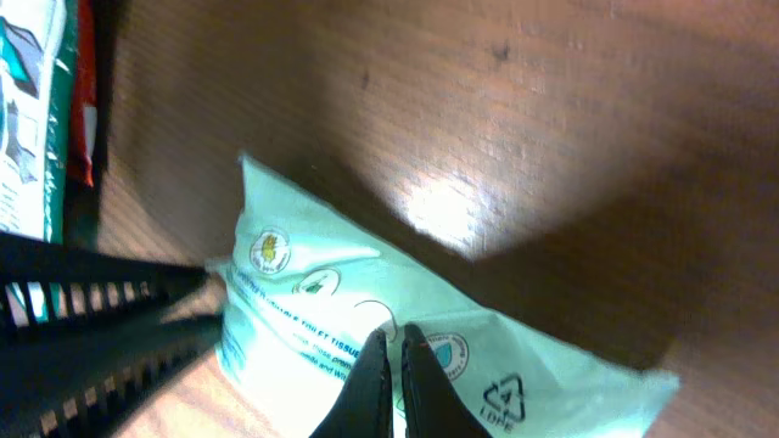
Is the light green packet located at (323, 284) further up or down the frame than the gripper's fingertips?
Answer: Up
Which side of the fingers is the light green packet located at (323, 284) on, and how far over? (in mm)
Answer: Left 18 mm
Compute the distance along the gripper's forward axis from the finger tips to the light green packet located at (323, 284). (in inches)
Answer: 0.9 in
